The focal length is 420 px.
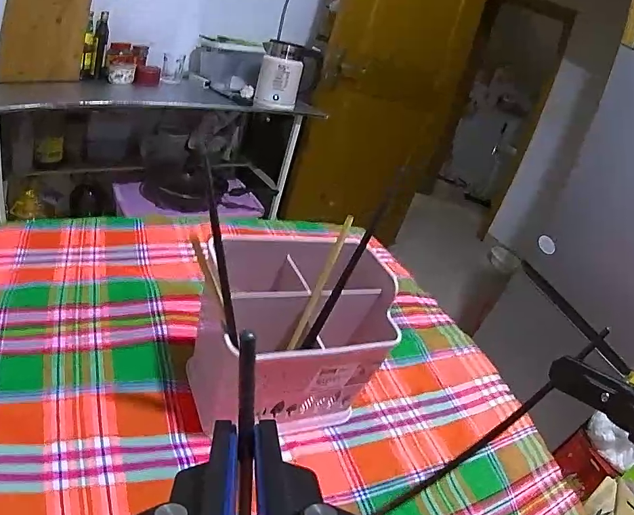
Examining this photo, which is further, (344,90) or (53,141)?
(344,90)

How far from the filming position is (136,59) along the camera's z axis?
1340mm

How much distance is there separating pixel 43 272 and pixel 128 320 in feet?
0.48

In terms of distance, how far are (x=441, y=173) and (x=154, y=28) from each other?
2900 millimetres

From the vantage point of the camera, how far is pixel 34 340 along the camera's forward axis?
0.32 m

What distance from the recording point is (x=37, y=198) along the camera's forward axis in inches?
52.03

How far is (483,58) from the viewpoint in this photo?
319.6 centimetres

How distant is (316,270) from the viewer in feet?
1.21

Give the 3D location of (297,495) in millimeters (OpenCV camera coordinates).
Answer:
(-3, 51, 80)

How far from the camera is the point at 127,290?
0.41 metres

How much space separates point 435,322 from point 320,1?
5.587ft

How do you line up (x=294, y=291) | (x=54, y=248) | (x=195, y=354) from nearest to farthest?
(x=294, y=291), (x=195, y=354), (x=54, y=248)

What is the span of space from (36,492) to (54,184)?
4.952ft

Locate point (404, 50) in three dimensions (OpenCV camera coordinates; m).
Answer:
(0.410, -0.913, 1.645)

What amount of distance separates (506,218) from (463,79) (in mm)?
1212

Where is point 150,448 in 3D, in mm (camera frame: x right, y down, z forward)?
(-128, 148, 282)

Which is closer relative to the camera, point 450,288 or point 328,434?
point 328,434

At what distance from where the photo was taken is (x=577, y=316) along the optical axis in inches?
40.21

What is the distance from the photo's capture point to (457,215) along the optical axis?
3.42m

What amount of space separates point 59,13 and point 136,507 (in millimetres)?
1549

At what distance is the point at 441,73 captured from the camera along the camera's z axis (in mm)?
1851

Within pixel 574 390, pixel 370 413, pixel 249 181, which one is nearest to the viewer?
pixel 574 390

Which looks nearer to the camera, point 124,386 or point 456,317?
point 124,386
